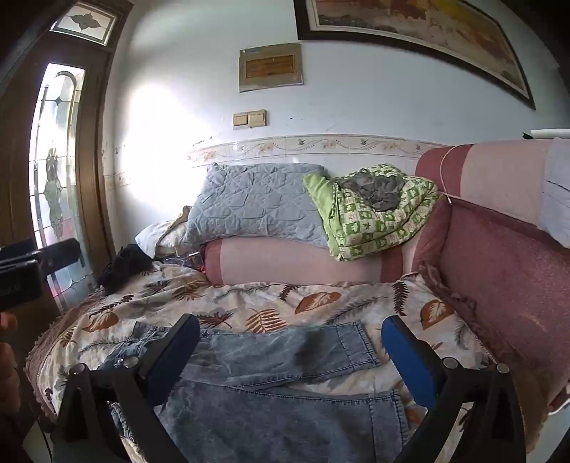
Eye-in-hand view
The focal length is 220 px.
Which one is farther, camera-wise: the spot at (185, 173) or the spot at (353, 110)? The spot at (185, 173).
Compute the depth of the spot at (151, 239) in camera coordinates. 85.2 centimeters.
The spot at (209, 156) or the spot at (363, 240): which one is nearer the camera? The spot at (363, 240).
